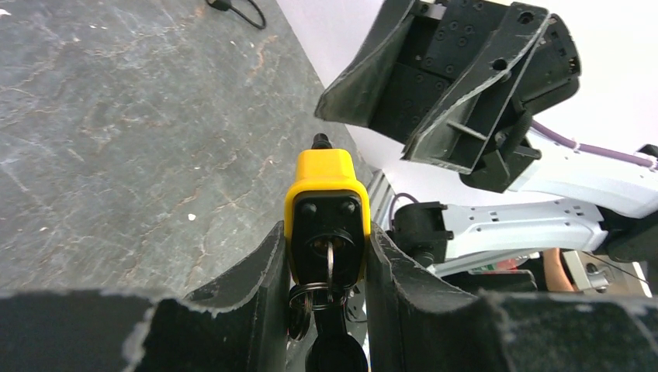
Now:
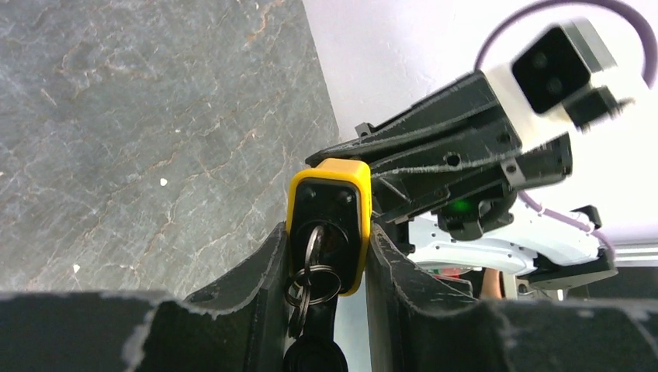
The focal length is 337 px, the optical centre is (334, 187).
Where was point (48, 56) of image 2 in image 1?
[71, 120]
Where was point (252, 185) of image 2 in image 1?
[279, 209]
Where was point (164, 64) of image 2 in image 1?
[174, 110]
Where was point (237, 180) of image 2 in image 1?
[263, 206]
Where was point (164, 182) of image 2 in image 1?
[192, 217]
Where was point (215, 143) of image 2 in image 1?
[235, 174]
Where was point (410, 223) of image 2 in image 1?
[443, 211]
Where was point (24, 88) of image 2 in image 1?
[54, 151]
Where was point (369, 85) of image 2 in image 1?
hidden
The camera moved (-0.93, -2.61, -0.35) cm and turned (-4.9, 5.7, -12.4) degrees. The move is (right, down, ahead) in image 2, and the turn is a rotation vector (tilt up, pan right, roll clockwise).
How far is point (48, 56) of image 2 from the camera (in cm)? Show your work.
Match in image 1: (71, 120)
Lens distortion: small
With the camera's turn undone = (71, 120) rotated by (4.9, -5.7, 12.4) degrees = (30, 16)
Parallax in y = 16 - 56 = -40 px
Pixels from centre = 16 - 187 = -171 px
Depth = (focal length · move down - pixels from centre · move ahead) / parallax = (337 · (-2.61) - (-171) · (-0.35)) / (-40) = (-879.57 - 59.85) / (-40) = -939.42 / (-40) = 23.5 cm
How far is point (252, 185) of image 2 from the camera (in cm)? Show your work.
Match in image 1: (279, 209)
Lens distortion: small
With the camera's turn undone = (279, 209) rotated by (4.9, -5.7, 12.4) degrees = (244, 164)
Parallax in y = 164 - 185 = -21 px
Pixels from centre = 164 - 187 = -23 px
Depth = (focal length · move down - pixels from centre · move ahead) / parallax = (337 · (-2.61) - (-23) · (-0.35)) / (-21) = (-879.57 - 8.05) / (-21) = -887.62 / (-21) = 42.3 cm
